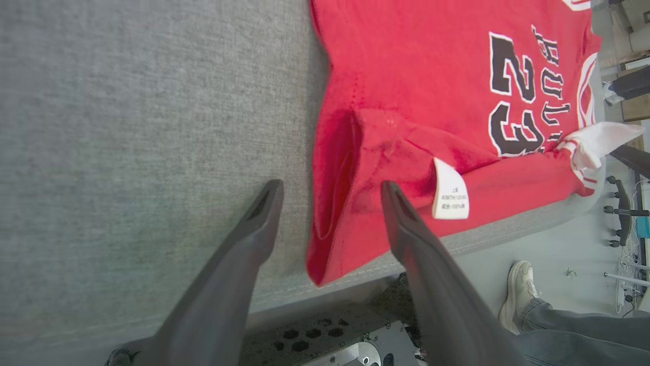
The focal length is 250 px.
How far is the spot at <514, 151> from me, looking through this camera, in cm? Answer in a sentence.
It's about 18.9 cm away.
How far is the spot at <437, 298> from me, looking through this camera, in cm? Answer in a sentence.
It's about 6.3 cm away.
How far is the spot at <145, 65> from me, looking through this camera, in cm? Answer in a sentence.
It's about 7.9 cm away.
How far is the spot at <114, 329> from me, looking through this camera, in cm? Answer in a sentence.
It's about 8.6 cm away.
